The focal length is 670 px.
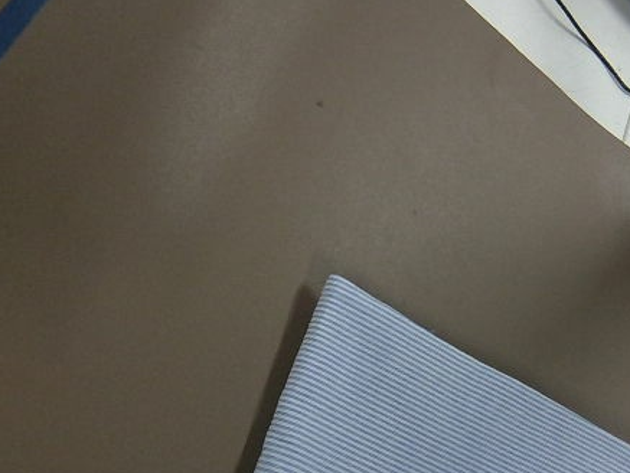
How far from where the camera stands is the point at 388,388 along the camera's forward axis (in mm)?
306

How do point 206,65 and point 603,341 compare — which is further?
point 603,341

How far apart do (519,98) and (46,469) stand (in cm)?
31.1

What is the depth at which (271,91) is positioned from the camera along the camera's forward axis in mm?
313

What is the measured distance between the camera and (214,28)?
0.306 metres

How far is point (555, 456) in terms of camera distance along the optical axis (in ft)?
1.133

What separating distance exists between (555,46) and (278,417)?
449mm

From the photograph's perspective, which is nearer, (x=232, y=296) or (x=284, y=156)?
(x=232, y=296)

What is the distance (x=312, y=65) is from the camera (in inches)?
12.90

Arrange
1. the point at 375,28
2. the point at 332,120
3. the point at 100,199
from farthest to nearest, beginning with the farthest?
1. the point at 375,28
2. the point at 332,120
3. the point at 100,199

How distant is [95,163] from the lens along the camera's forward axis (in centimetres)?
26.8

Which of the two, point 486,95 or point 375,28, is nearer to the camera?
point 375,28

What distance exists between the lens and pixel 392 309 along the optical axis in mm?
315

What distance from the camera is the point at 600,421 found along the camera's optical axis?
1.208 feet

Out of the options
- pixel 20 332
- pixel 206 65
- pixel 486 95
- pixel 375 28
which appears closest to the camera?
pixel 20 332

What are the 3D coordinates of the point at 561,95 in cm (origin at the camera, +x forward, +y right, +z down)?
(41.0, 15.1, -8.6)

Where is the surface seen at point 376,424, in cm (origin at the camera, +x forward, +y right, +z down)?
(30.1, 2.8, 8.6)

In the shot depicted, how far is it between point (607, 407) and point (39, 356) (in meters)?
0.302

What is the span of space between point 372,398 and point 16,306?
153 mm

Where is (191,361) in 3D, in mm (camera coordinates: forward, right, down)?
(268, -49, 50)

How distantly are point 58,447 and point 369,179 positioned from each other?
181 millimetres

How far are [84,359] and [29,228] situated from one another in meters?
0.052

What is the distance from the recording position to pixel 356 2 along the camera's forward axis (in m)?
0.349
